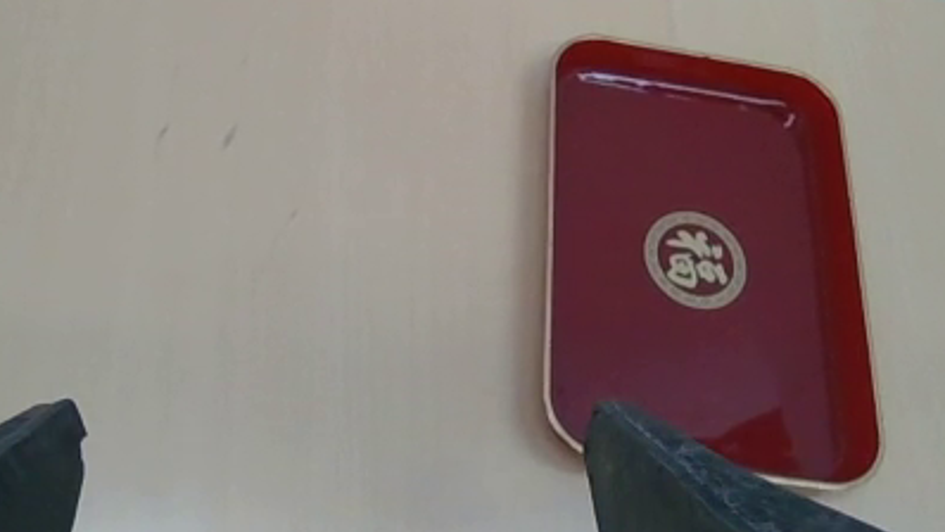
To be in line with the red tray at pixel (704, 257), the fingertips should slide 18.1 cm to the right.
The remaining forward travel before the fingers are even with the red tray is 24.7 cm.
